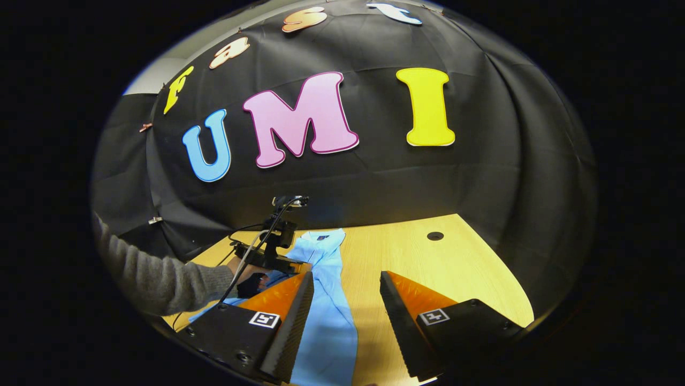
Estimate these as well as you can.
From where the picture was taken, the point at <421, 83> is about 14.3in away.
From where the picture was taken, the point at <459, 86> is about 13.3in away.
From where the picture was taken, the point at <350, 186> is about 22.0in away.
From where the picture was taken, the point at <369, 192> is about 22.0in away.
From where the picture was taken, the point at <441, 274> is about 11.3in away.
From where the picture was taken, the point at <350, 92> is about 16.5in away.
